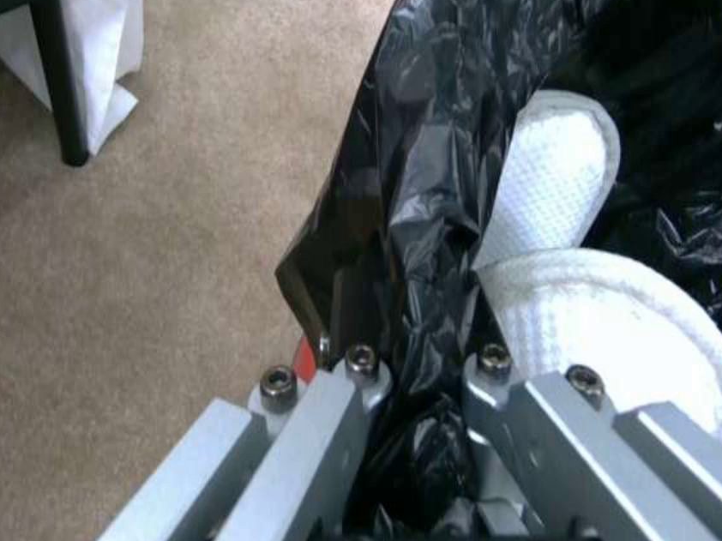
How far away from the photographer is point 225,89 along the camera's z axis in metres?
0.603

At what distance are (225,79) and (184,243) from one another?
217 millimetres

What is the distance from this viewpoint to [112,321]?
44.0cm

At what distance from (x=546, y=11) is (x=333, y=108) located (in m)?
0.602

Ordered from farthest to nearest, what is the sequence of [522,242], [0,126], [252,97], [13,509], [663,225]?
[252,97], [0,126], [13,509], [663,225], [522,242]

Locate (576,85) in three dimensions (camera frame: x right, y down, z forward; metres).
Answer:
(0.087, -0.056, 0.167)

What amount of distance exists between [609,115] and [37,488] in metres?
0.477

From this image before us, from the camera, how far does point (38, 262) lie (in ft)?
1.414

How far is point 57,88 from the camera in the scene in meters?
0.410

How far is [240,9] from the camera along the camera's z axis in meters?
0.669

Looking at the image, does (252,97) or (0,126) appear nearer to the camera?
(0,126)

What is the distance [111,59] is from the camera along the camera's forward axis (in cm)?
43.5

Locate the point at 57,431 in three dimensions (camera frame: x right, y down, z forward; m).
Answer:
(-0.282, 0.112, 0.389)

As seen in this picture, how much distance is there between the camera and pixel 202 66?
60.0 cm

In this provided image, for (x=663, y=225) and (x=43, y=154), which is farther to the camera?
(x=43, y=154)

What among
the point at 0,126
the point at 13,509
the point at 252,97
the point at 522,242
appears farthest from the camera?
the point at 252,97

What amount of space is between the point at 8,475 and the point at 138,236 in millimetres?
207

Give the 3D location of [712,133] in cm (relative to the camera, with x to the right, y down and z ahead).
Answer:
(14.7, -4.3, 17.3)

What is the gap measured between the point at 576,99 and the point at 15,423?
478mm

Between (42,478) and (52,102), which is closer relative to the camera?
(42,478)

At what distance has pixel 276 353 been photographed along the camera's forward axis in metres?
0.497

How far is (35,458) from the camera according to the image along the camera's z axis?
14.80 inches
